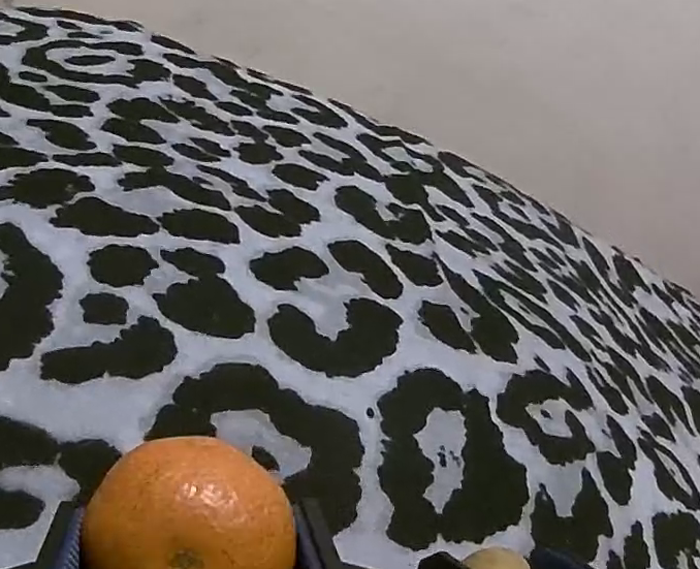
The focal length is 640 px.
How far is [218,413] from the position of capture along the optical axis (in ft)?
0.599

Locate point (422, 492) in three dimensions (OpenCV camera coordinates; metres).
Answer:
(0.026, 0.068, 0.204)

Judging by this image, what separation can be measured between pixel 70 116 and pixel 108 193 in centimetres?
7.4

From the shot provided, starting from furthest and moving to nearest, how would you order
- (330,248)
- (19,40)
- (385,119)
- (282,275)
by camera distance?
(385,119)
(19,40)
(330,248)
(282,275)

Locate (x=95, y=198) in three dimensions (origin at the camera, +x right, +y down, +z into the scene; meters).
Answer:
(-0.098, -0.035, 0.233)

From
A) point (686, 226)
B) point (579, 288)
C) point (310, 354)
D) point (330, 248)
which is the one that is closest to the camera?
point (310, 354)

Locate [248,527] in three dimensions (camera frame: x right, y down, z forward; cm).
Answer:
(-1.6, 4.0, 9.8)

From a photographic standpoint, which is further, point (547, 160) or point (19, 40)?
point (547, 160)

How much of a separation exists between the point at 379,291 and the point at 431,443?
77 mm

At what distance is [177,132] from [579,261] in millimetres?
301

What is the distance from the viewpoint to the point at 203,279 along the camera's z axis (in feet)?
0.735

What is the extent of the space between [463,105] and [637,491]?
0.957m

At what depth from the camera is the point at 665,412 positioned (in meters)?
0.343

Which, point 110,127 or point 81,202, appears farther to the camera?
point 110,127

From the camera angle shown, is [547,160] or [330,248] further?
[547,160]

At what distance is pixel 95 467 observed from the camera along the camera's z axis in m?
0.149

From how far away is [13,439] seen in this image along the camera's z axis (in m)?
0.142

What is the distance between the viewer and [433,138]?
115.3 cm

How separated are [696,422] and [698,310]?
22.1 centimetres

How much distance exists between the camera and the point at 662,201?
1.212 meters

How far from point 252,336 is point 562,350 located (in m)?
0.187

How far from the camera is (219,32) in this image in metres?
1.050

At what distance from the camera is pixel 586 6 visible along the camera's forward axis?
1031 millimetres
